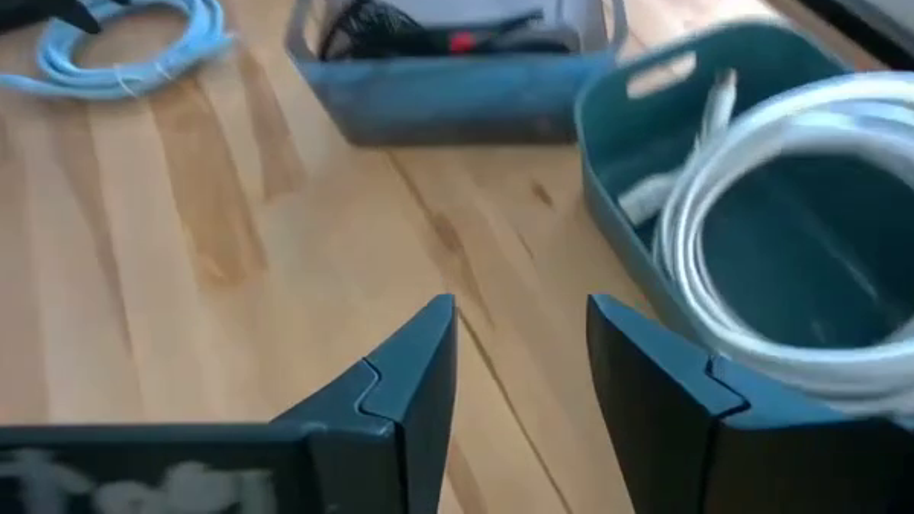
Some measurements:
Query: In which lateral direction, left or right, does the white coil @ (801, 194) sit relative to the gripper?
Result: right
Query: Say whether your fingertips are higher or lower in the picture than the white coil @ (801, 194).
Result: Lower.
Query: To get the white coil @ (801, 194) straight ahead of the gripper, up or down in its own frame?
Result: Down.
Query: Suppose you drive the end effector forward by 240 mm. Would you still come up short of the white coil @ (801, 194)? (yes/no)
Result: No.
